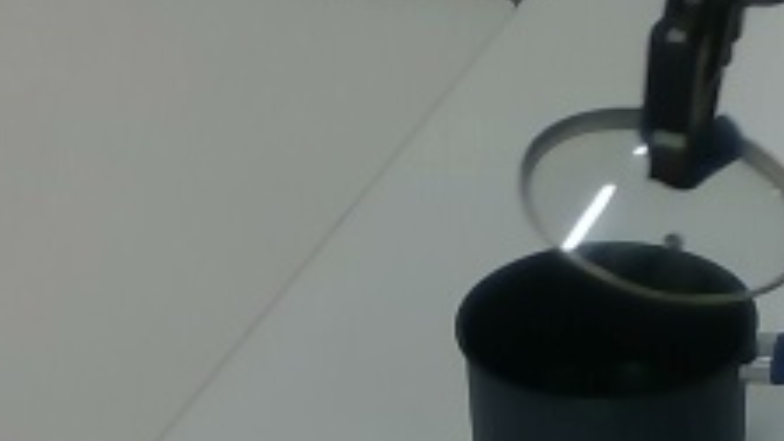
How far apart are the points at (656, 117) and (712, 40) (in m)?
0.05
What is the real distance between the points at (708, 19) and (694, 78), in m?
0.03
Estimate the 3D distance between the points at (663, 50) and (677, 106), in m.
0.04
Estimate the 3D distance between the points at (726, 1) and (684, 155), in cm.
8.5
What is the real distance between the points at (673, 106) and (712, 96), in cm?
8.6
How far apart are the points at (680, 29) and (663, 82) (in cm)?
2.8
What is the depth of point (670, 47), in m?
1.05
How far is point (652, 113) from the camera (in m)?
1.09
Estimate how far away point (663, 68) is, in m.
1.07
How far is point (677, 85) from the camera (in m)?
1.07
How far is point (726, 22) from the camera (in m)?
1.08
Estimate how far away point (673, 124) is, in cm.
108.7
